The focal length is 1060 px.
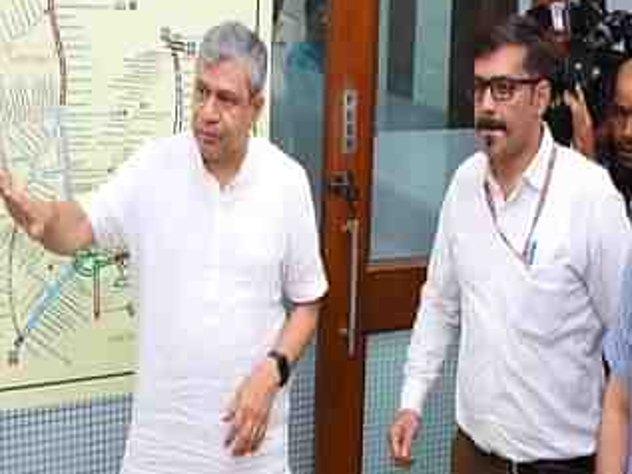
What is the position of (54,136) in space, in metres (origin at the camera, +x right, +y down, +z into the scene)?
(-0.57, -0.22, 2.26)

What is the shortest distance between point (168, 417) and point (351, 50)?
0.96 metres

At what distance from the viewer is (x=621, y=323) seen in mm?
1802

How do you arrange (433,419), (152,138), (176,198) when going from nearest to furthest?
(176,198), (152,138), (433,419)

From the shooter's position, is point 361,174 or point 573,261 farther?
point 361,174

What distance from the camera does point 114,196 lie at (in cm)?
204

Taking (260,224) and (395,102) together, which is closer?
(260,224)

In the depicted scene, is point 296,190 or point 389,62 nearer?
point 296,190

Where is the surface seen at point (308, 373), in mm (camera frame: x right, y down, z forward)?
(-21, 341, 2678)

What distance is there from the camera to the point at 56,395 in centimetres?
237

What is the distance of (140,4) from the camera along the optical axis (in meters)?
2.30

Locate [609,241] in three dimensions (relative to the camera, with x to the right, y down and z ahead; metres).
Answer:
(0.54, 0.01, 2.00)

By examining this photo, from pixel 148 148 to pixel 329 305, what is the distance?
70 cm

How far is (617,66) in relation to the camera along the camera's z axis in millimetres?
2449

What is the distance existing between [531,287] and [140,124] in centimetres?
93

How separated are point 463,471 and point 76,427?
87cm

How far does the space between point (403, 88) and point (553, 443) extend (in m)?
1.00

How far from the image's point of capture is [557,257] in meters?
2.02

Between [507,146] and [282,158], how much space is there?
0.44 meters

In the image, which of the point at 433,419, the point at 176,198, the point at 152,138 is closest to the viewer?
the point at 176,198

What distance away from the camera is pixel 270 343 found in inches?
81.8

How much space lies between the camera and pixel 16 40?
7.16 feet

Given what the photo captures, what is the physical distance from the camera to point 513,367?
2065 millimetres
